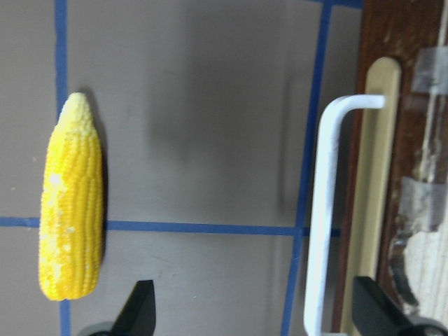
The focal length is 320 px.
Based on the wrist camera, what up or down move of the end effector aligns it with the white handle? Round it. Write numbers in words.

Up by three centimetres

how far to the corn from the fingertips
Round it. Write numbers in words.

Nineteen centimetres

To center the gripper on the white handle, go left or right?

Right

